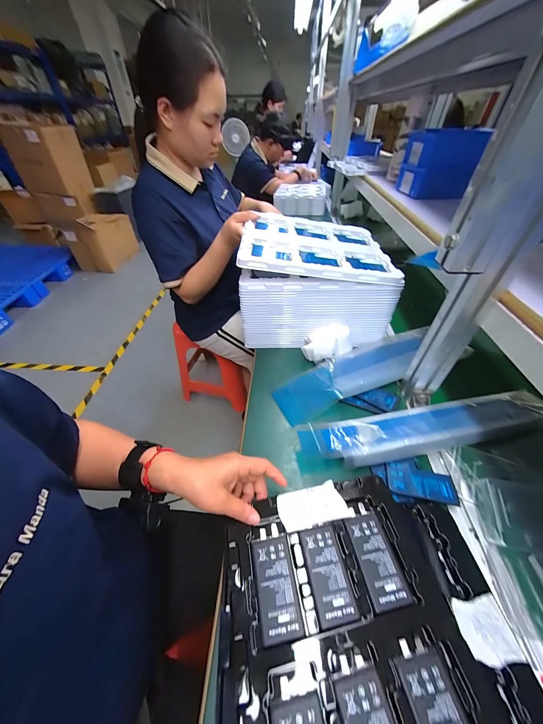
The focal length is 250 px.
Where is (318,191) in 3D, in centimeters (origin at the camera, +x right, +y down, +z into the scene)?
(24.5, -89.2, 128.9)

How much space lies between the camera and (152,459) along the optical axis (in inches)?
12.38

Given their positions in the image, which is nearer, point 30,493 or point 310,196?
point 30,493

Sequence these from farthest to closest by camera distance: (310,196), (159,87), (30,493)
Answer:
(310,196) → (159,87) → (30,493)

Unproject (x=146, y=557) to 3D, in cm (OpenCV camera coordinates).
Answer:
(-17.6, 27.5, 34.6)

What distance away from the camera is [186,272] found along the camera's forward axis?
0.68m

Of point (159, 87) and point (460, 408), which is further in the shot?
point (159, 87)

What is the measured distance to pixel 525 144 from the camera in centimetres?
20.9

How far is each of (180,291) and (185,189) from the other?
0.26 meters

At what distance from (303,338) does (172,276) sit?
1.346ft

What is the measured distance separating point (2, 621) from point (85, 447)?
208 mm

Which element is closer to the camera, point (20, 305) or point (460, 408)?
point (460, 408)

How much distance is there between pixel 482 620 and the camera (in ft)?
0.82

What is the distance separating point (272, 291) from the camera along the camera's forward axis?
477mm

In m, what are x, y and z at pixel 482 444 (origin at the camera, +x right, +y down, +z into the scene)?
(0.328, 0.128, 0.382)

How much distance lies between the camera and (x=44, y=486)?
208 mm

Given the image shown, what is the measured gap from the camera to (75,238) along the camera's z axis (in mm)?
2064

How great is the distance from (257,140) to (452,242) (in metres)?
1.67

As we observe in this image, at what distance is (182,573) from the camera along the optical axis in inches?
18.88

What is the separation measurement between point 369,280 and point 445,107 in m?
1.05

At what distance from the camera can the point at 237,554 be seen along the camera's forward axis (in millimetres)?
290

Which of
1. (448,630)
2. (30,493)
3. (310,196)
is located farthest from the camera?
(310,196)

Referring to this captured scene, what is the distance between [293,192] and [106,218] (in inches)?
74.86
